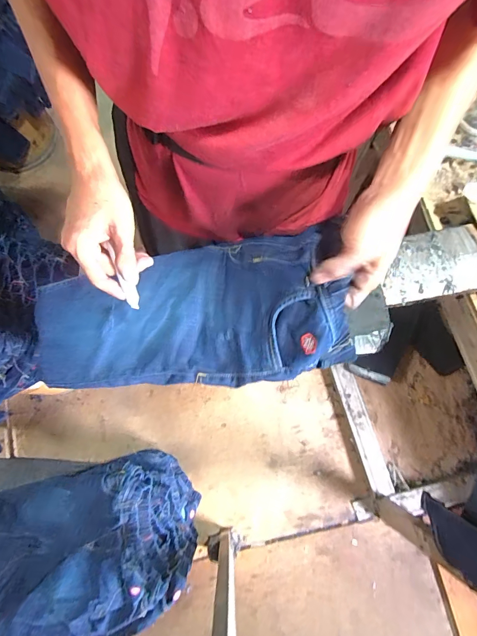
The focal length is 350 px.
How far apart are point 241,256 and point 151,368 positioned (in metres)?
0.196

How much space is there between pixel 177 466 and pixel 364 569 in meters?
0.715

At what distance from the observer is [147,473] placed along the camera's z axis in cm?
109.1

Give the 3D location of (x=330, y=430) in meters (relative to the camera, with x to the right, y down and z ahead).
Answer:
(0.329, 0.408, 1.294)

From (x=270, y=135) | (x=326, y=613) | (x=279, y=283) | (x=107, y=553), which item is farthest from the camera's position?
(x=326, y=613)

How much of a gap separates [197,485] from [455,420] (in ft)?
3.131

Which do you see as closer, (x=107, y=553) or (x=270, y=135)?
(x=270, y=135)

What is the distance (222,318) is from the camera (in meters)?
0.460

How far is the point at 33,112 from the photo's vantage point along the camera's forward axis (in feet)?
4.581

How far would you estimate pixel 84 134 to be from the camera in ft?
1.114

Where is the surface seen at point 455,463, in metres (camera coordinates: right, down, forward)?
(0.747, 0.506, 1.257)

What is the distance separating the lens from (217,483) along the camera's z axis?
1.269m

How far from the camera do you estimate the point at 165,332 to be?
46.3 centimetres

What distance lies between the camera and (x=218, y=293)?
0.476 metres

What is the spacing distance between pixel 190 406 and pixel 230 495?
1.135ft

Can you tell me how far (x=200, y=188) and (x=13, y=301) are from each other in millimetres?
602

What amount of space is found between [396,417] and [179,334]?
1113 mm

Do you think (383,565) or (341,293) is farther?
(383,565)

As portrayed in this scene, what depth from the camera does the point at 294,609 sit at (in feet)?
3.856

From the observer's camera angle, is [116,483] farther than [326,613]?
No

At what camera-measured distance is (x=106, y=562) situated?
0.907 meters

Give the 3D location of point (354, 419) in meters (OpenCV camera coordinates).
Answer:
(0.411, 0.363, 1.274)

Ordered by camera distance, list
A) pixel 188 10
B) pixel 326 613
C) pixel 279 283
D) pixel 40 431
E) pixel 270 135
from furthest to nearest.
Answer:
pixel 40 431 → pixel 326 613 → pixel 279 283 → pixel 270 135 → pixel 188 10
